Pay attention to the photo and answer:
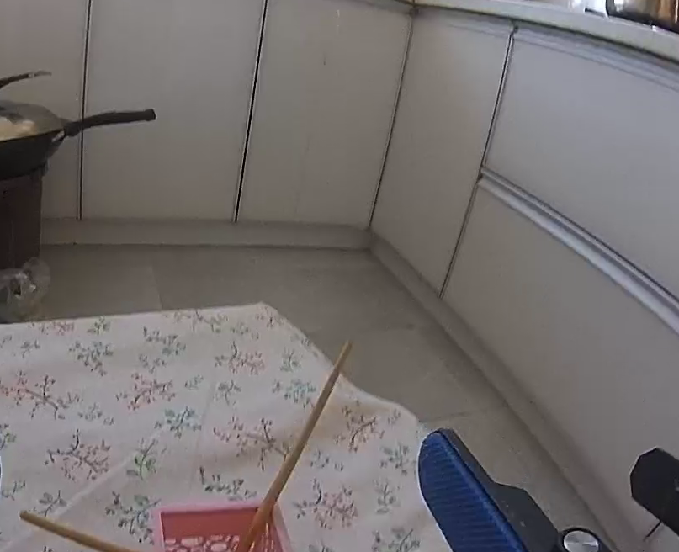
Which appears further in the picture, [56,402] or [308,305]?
[308,305]

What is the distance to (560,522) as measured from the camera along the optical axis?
0.790 m

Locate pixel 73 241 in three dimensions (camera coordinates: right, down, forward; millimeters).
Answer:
(-663, -91, 1181)

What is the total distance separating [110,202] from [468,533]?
49.22 inches

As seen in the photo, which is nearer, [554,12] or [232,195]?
[554,12]

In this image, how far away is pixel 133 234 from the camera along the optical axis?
1.246 metres

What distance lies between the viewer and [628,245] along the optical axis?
2.486ft

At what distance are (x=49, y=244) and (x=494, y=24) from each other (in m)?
1.181

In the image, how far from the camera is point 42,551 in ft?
0.960

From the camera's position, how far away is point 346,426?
511 mm

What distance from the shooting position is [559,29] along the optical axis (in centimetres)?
83.9

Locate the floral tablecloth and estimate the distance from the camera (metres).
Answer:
(77, 381), 0.452 metres

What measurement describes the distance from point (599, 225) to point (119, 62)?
102.7cm

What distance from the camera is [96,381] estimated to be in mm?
460

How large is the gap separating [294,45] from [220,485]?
105.5cm

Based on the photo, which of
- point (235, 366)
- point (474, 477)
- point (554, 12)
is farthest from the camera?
point (554, 12)

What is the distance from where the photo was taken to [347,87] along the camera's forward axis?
1.277 m

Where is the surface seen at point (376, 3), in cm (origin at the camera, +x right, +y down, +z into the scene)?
(12.7, -68.4, 119.4)
